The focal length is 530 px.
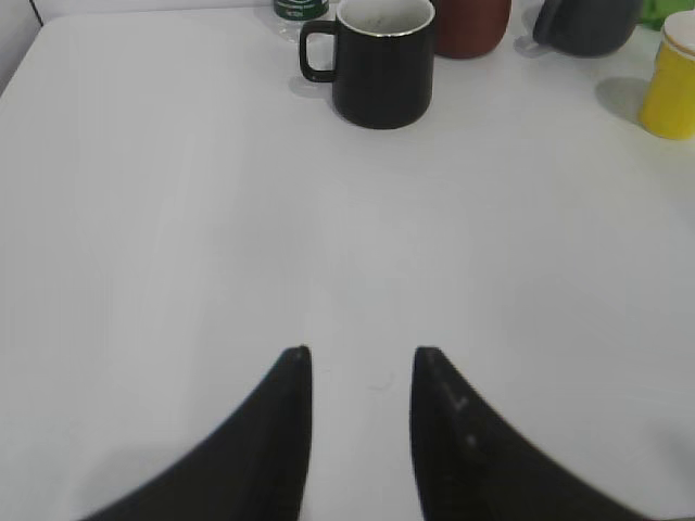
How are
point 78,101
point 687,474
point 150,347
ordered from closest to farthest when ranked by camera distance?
point 687,474 < point 150,347 < point 78,101

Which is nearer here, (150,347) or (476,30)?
(150,347)

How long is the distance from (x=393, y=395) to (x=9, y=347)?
0.751 ft

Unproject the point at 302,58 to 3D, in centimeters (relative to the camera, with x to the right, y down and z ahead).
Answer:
(-3.9, -16.1, 46.9)

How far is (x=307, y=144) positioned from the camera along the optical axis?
17.81 inches

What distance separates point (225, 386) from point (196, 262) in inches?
3.86

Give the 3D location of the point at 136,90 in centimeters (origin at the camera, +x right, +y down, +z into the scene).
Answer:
(-20.0, -14.4, 51.1)

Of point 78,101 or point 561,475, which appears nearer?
point 561,475

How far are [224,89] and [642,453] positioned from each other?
17.31 inches

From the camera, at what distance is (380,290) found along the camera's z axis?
34.7cm

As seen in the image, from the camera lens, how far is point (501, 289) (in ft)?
1.140

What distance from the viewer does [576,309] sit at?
337 mm

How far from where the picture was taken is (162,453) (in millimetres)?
279

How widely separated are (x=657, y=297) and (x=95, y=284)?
0.362 m

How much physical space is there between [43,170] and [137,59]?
0.179 m

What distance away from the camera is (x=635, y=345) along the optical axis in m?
0.320

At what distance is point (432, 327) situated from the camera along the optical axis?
32.9 centimetres

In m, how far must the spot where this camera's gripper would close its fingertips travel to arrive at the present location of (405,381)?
0.193

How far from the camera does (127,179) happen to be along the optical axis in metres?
0.423

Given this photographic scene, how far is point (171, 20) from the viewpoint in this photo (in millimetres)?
605

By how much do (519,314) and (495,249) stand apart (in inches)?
2.13

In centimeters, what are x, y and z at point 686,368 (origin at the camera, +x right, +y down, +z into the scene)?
(19.5, 7.3, 31.0)

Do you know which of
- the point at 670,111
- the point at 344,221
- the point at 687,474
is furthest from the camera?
the point at 670,111

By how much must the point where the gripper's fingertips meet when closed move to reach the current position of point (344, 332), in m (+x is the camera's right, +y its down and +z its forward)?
(-0.004, 0.024, 0.206)

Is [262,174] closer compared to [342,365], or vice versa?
[342,365]

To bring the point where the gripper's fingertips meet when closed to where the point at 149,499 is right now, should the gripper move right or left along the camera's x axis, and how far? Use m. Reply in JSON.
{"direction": "left", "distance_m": 0.026}

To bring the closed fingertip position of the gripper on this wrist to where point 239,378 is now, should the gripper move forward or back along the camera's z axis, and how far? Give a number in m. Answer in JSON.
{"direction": "forward", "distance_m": 0.186}
